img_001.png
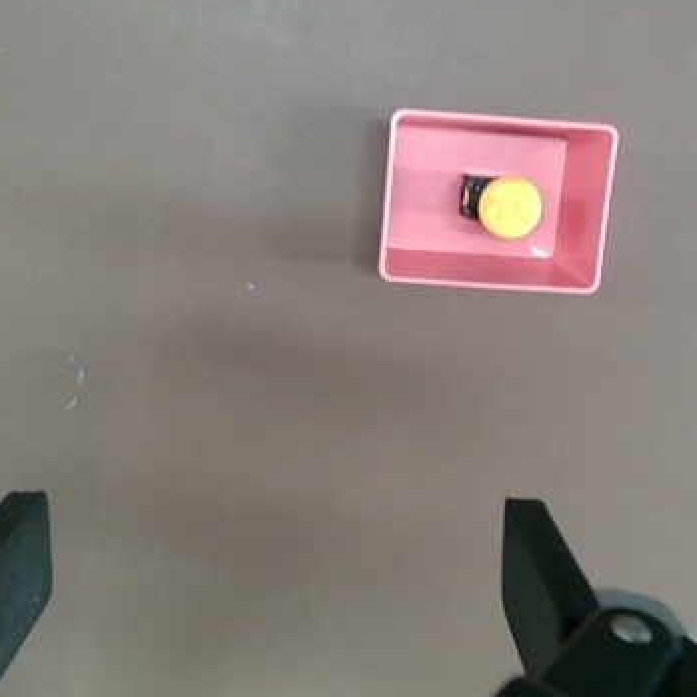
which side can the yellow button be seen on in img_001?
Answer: Right
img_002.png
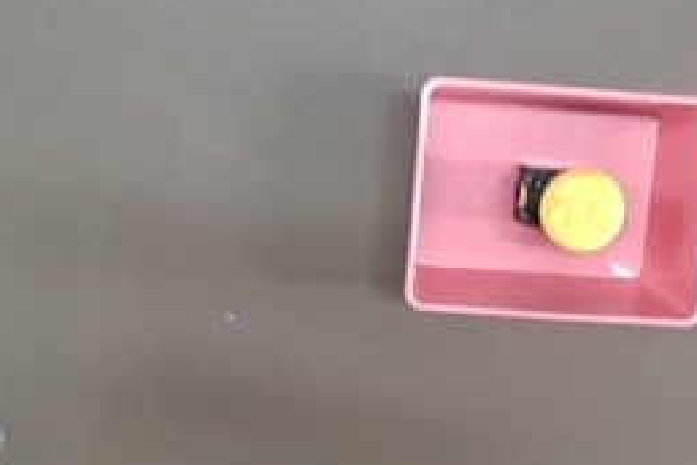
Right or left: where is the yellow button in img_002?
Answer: Right
